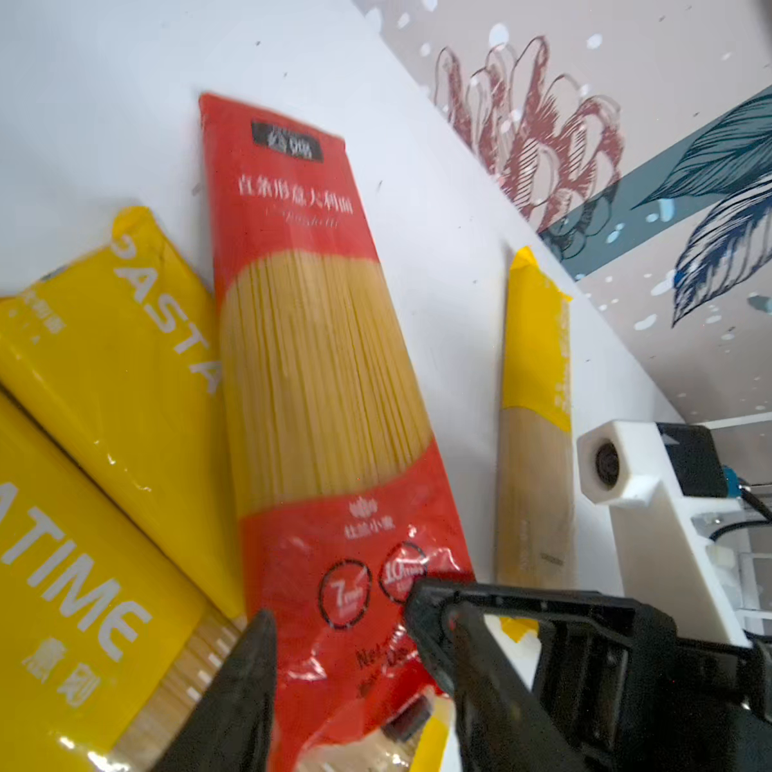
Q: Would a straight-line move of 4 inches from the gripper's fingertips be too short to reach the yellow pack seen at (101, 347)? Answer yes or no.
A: yes
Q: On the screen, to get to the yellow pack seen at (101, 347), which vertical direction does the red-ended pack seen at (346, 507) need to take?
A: up
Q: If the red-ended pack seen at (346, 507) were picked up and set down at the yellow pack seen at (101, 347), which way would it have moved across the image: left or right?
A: left
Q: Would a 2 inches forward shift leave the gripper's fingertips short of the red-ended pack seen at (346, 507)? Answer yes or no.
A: yes
